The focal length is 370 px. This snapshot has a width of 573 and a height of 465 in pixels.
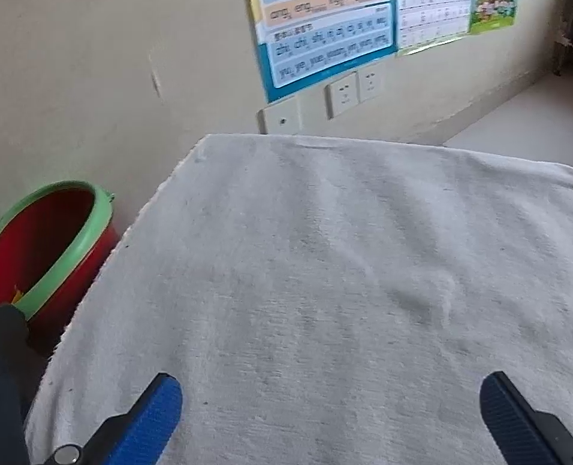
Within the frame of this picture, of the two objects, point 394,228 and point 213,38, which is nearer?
point 394,228

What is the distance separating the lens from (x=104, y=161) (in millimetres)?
537

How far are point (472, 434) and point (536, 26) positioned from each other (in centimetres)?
179.9

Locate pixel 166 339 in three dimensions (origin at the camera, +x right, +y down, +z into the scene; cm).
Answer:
(-10.4, 8.8, 29.4)

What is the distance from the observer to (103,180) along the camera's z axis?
551 mm

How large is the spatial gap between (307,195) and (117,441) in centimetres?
33.2

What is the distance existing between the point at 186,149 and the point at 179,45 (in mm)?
188

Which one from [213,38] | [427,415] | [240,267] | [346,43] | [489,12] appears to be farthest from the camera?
[489,12]

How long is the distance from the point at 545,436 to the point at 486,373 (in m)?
0.194

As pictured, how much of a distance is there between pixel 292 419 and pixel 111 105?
50.2 cm

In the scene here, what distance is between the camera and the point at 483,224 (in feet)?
1.063

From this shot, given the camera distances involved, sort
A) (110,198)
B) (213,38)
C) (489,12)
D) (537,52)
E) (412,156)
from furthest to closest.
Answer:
(537,52), (489,12), (213,38), (110,198), (412,156)

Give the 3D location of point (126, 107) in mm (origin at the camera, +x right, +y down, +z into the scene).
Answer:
(-252, -198, 517)

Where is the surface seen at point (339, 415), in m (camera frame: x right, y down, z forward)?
(0.034, 0.124, 0.227)

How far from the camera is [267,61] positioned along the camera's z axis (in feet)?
2.074

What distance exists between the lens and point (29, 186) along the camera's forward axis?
464 mm

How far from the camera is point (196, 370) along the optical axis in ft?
0.884

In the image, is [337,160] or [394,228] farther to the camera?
[337,160]

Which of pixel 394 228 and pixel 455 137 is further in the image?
pixel 455 137

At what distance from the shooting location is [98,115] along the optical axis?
0.492m

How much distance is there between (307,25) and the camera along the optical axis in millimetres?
633

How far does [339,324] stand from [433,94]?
0.974 metres

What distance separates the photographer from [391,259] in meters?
0.314
